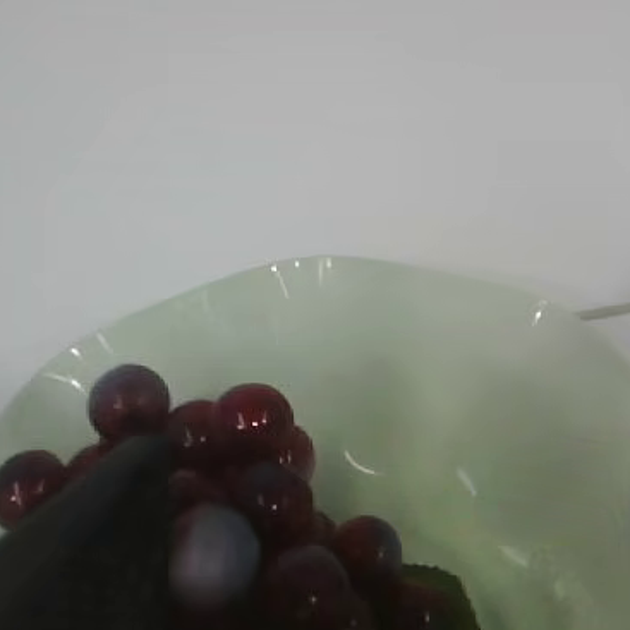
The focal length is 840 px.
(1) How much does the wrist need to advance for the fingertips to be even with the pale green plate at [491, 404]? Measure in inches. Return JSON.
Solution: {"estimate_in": 4.9}
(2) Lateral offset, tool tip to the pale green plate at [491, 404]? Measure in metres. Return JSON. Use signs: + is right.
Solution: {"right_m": 0.028}
